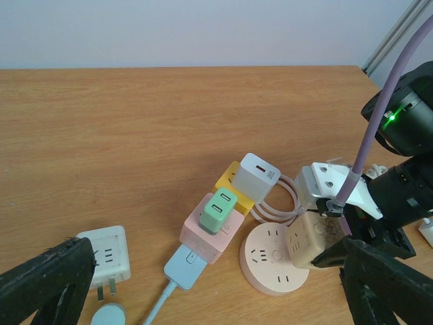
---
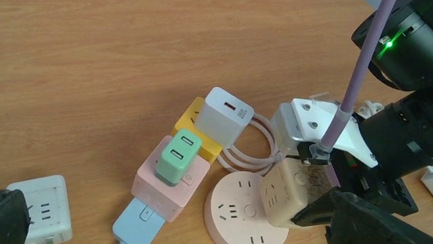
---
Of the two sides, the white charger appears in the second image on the left.
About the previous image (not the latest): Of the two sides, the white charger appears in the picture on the left.
